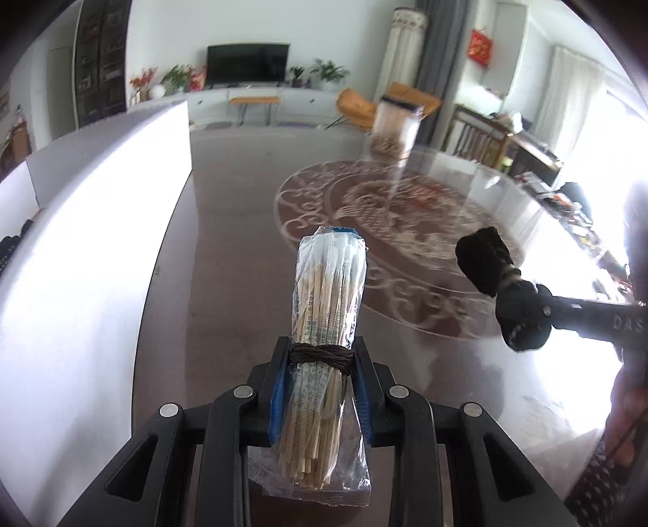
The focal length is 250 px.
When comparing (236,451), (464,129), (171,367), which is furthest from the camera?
(464,129)

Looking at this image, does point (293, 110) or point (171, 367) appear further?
point (293, 110)

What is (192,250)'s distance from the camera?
0.604ft

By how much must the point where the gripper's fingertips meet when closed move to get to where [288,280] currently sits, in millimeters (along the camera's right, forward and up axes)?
(-21, 48, 36)

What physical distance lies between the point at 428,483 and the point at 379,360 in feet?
0.354

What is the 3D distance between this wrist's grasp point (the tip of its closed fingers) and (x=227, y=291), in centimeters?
7.6

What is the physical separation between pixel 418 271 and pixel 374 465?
16.0cm

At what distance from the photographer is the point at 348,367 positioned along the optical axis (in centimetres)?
9.7

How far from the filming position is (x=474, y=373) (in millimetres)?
146

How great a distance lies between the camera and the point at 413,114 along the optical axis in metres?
0.352

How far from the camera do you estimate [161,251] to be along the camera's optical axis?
178 mm

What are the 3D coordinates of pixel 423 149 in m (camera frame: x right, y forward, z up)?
(0.263, 0.522, 0.333)

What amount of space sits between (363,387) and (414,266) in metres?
0.158

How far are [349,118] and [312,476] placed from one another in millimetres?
2153

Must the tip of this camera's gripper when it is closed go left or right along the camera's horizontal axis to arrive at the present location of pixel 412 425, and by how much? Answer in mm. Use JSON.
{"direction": "right", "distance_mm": 27}

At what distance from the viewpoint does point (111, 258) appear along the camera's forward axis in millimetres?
98

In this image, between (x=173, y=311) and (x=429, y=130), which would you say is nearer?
(x=173, y=311)

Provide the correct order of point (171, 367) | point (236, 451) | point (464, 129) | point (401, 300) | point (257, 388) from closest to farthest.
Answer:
point (236, 451) < point (257, 388) < point (171, 367) < point (401, 300) < point (464, 129)

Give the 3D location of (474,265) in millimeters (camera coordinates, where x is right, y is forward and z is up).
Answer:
(86, 119, 9)

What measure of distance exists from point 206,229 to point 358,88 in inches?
118.03

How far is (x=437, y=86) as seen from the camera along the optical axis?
5.757 feet

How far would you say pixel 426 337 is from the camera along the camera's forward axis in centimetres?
16.2

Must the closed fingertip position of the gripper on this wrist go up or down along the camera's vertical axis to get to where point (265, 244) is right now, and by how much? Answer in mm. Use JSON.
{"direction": "up", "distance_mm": 66}

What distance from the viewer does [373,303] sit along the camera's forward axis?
17.6cm

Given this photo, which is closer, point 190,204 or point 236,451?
point 236,451

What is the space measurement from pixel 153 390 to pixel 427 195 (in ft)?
1.259

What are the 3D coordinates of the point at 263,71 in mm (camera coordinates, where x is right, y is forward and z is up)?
(-588, 1903, 2252)
